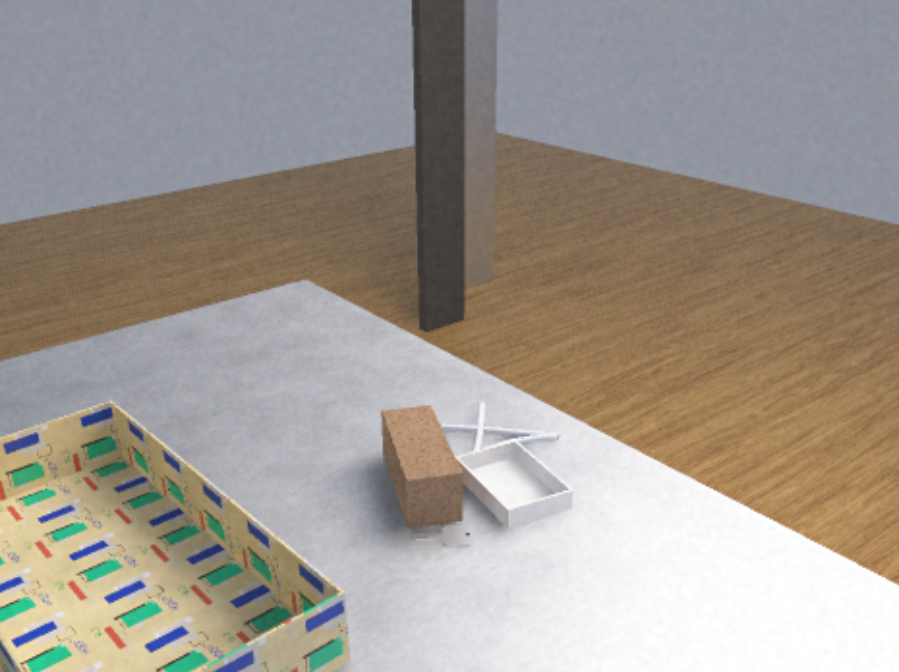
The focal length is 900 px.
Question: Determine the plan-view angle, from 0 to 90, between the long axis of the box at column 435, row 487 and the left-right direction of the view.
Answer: 77°

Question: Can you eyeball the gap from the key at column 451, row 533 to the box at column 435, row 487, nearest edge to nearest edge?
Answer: 0.3 inches

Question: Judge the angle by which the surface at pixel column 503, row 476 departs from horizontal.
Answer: 0°

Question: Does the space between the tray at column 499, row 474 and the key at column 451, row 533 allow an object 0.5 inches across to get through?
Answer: yep

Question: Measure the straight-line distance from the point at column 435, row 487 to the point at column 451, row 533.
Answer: 1.6 inches

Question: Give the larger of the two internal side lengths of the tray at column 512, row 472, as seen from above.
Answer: 3.6 inches

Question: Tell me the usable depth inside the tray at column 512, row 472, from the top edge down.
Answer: 0.7 inches

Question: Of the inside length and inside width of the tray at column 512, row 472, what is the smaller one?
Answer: 2.4 inches

